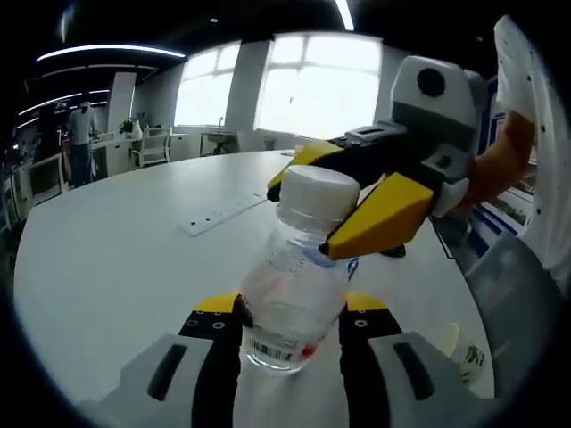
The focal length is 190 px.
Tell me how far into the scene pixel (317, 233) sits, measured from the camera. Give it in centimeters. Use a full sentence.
The depth of pixel (317, 233) is 7.0 centimeters.
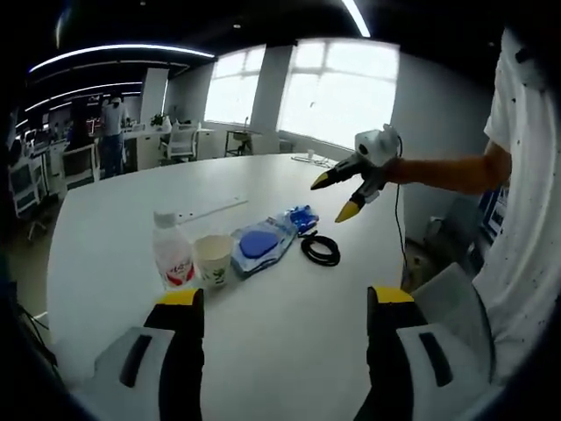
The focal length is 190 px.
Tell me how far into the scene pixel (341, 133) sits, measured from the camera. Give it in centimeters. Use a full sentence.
The depth of pixel (341, 133) is 238.5 centimeters.
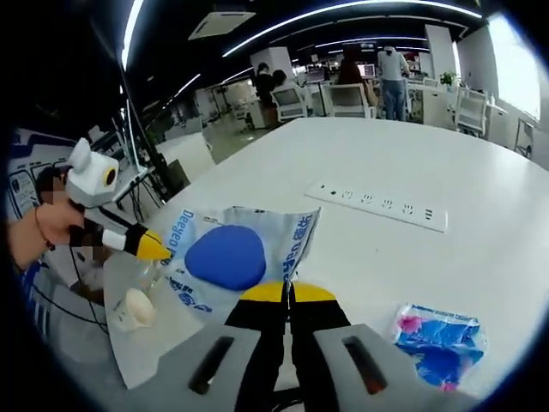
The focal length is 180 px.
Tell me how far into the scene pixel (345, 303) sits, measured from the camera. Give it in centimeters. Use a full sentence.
The depth of pixel (345, 303) is 18.9 centimeters.
